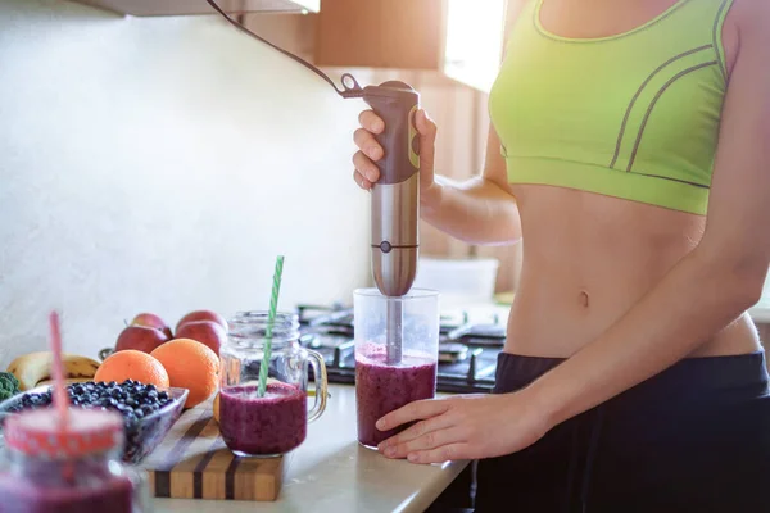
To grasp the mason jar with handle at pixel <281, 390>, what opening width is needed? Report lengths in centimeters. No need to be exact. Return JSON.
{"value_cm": 10}
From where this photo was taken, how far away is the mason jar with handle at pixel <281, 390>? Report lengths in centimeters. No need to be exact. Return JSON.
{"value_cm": 125}
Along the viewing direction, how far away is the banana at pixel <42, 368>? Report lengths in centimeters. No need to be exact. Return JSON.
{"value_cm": 144}
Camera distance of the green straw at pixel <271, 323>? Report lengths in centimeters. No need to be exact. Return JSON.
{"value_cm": 125}
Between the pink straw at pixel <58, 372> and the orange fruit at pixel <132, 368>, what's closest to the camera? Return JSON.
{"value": "pink straw"}
